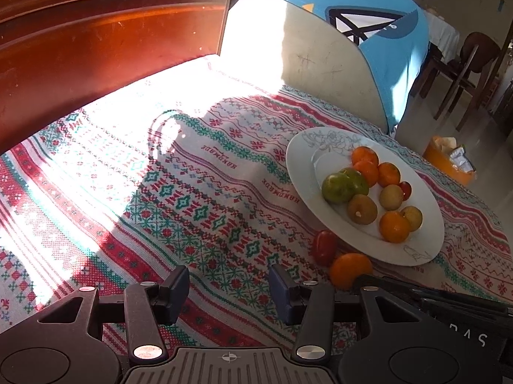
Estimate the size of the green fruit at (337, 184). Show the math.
True size ~ 2.7 cm
Opposite edges: (336, 173), (339, 203)
Size in the image = sqrt((339 - 336)**2 + (203 - 173)**2) = 30 px
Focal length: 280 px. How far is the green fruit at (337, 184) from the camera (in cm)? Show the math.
Depth = focal length * true size / size in the image = 280 * 2.7 / 30 = 25.2 cm
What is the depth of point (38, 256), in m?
0.162
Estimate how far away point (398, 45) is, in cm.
28.9
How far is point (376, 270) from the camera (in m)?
0.209
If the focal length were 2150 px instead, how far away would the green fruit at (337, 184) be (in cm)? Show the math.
Depth = focal length * true size / size in the image = 2150 * 2.7 / 30 = 193.5 cm
